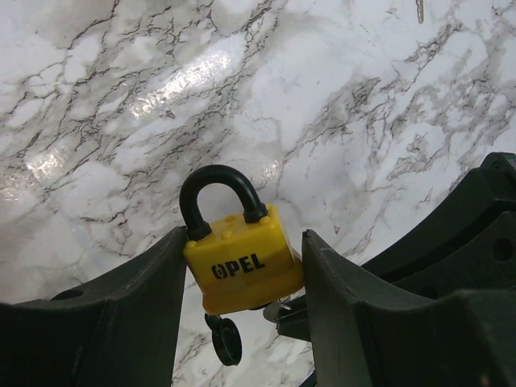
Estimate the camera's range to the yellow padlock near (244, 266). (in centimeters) ~13.1 cm
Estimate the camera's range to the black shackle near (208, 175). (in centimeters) ~12.7 cm
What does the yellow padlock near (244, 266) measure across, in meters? ~0.042 m
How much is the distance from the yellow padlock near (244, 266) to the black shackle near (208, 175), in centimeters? ~4.0 cm
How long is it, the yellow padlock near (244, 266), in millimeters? ~64 mm
